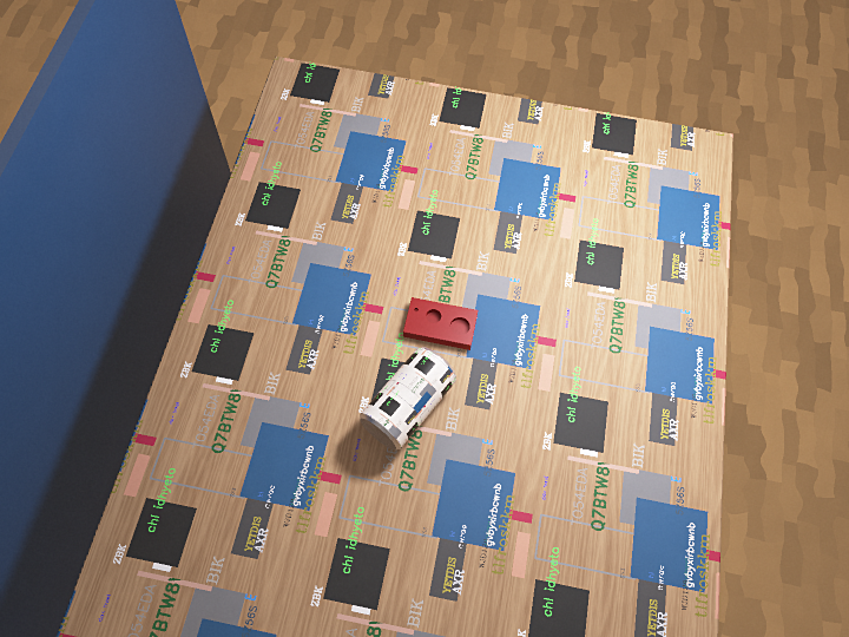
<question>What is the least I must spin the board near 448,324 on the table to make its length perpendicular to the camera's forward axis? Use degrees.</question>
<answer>approximately 12 deg</answer>
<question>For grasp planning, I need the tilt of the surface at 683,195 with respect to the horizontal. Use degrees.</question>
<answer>approximately 0 deg</answer>
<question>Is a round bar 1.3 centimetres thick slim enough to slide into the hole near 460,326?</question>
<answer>yes</answer>
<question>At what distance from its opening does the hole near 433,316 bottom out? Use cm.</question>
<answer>approximately 0.9 centimetres</answer>
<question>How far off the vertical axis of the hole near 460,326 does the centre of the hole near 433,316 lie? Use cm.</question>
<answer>approximately 3.8 centimetres</answer>
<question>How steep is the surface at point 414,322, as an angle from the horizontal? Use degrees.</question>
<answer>approximately 0 deg</answer>
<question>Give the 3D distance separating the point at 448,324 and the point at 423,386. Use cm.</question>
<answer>approximately 12.2 centimetres</answer>
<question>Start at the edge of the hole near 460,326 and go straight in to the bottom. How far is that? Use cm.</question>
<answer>approximately 0.8 centimetres</answer>
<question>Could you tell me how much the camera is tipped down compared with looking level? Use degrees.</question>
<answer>approximately 64 deg</answer>
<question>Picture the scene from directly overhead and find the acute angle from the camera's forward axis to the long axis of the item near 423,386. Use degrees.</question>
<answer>approximately 35 deg</answer>
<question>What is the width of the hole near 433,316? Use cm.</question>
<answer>approximately 2.1 centimetres</answer>
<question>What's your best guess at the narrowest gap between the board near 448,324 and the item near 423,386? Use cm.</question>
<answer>approximately 3.0 centimetres</answer>
